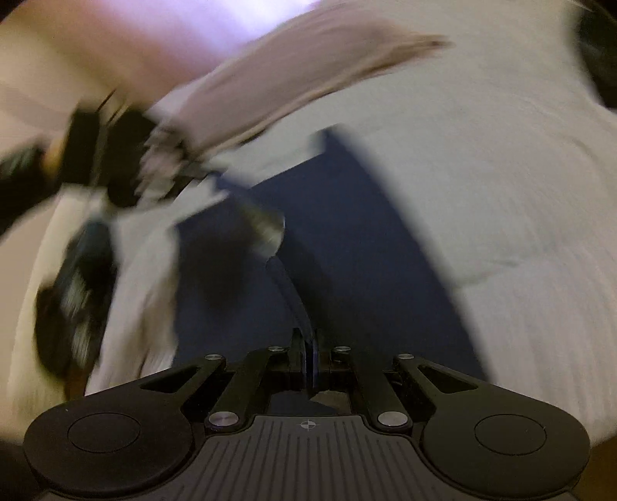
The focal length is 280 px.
### Which has more distance from the camera: the cover at [501, 173] or the point at [440, 167]?
1. the cover at [501, 173] 2. the point at [440, 167]
2

### Range to the point at [379, 473]?
1. 21 mm 2. 42 mm
2

### What's the straight distance from the cover at [501, 173] over to the point at [440, 167]?
1. 37 mm 2. 67 mm
2

### Camera-to-point at [150, 56] range?
1. 648 mm 2. 999 mm
2

### Of the point at [331, 39] and the point at [285, 353], which lies nearer to the camera?
1. the point at [331, 39] 2. the point at [285, 353]
2

### distance from camera to the point at [413, 326]?
1. 20 mm 2. 94 mm 3. 44 mm 4. 201 mm
4

